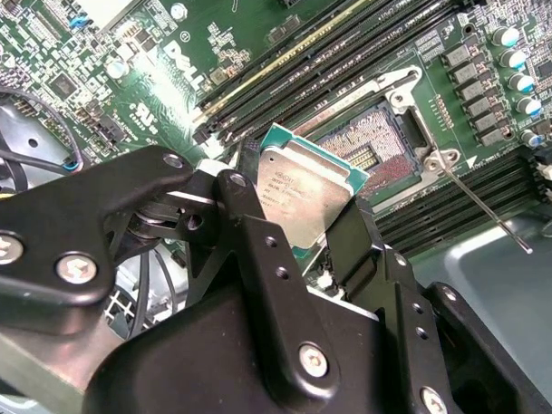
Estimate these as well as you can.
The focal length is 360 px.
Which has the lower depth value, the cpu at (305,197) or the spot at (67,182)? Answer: spot at (67,182)
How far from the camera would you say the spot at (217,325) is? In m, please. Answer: 0.072
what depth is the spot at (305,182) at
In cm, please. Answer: 14.7
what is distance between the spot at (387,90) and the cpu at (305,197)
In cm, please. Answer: 8.2
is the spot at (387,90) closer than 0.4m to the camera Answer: yes
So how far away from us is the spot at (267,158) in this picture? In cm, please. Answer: 14.2
